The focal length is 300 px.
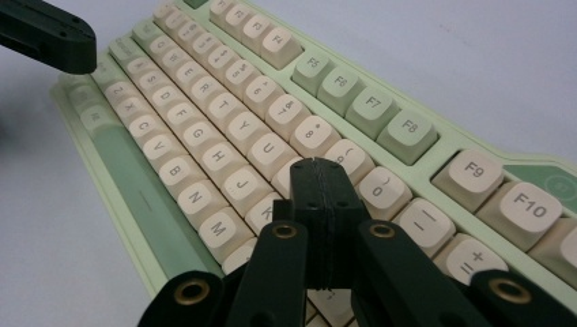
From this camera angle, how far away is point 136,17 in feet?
0.89

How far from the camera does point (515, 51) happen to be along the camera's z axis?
0.18 meters

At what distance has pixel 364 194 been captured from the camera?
0.11 metres

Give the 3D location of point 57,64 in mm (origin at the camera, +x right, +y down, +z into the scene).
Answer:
(-111, -48, 142)

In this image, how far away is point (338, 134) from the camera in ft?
0.42

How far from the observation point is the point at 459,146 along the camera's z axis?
0.12 meters

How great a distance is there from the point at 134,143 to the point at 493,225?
166 millimetres

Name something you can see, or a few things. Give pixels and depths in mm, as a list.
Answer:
- keyboard (225, 116): 148 mm

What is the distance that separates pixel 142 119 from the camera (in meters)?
0.16

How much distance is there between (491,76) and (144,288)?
0.721 ft

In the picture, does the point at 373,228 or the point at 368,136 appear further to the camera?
the point at 368,136

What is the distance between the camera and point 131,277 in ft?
0.48

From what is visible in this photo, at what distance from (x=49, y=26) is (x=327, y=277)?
6.29 inches

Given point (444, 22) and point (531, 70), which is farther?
point (444, 22)

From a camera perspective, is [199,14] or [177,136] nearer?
[177,136]

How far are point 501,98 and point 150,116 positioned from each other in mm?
193

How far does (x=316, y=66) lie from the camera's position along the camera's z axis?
14.4cm

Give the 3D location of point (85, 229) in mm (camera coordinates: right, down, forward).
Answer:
(-113, 37, 164)
